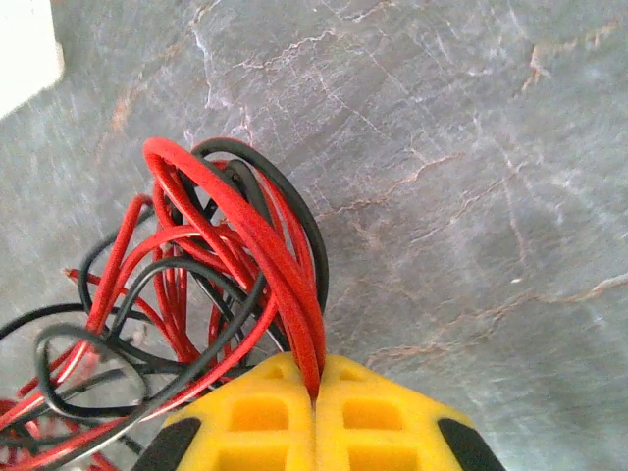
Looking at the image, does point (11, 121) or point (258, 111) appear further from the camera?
point (11, 121)

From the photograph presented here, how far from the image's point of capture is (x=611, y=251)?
0.350ft

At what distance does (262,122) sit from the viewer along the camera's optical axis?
161 millimetres

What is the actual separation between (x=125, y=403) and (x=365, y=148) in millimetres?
176

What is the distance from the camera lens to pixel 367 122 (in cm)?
14.0

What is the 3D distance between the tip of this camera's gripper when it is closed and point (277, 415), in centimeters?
2.4

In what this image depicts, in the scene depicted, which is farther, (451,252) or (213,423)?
(451,252)

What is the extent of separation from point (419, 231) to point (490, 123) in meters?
0.041

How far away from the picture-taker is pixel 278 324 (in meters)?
0.105

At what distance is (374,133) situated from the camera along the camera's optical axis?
5.47 inches

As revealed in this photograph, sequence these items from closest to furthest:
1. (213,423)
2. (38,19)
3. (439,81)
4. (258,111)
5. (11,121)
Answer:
(213,423), (439,81), (258,111), (38,19), (11,121)

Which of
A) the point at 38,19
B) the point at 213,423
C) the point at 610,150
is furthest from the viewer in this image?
the point at 38,19

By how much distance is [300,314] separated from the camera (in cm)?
7.8

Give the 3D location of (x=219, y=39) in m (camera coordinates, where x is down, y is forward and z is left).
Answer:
(-0.087, 0.173, 0.045)

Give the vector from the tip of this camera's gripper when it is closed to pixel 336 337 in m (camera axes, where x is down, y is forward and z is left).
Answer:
(0.004, 0.051, -0.006)

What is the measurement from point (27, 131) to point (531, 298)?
29.2 cm

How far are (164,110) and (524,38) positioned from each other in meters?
0.156

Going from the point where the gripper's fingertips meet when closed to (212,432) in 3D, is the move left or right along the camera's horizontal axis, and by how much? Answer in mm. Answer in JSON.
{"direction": "left", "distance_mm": 17}

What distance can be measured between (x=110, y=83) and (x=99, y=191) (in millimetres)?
59

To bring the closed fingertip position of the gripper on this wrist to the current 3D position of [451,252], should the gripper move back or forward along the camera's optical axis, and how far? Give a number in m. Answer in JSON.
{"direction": "forward", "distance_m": 0.033}

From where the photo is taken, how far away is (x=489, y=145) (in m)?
0.122

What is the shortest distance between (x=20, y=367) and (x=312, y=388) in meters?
0.255

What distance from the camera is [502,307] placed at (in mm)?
119

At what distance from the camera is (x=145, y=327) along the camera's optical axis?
19.2 centimetres

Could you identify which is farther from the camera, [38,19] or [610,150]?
[38,19]

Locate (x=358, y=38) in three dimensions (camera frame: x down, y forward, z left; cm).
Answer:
(-7.2, 14.3, -1.5)

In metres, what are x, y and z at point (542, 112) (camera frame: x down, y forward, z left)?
(-0.036, 0.115, -0.068)
